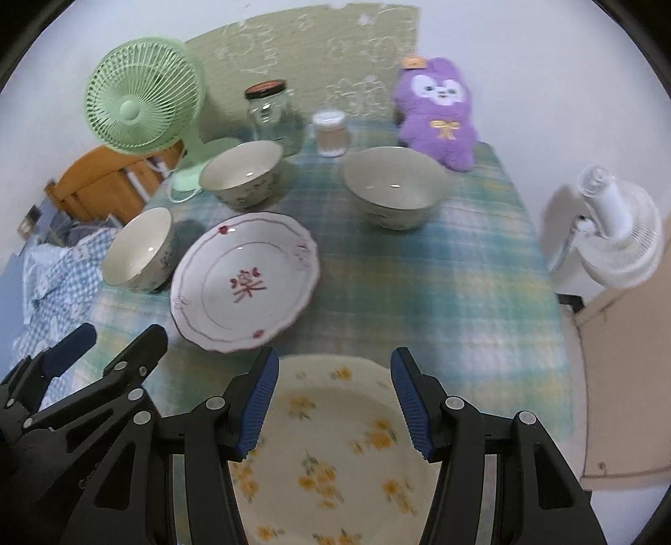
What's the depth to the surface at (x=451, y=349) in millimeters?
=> Around 227 millimetres
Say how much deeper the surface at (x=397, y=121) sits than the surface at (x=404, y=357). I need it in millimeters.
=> Around 343 millimetres
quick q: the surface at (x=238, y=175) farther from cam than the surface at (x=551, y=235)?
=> No
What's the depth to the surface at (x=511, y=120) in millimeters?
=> Around 363 millimetres
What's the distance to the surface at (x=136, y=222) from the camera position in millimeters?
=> Around 278 millimetres
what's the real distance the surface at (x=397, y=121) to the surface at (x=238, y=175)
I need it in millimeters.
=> Around 339 millimetres
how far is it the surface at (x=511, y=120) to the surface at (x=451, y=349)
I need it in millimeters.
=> Around 507 millimetres
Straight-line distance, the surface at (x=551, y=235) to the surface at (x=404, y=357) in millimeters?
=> Around 866 millimetres
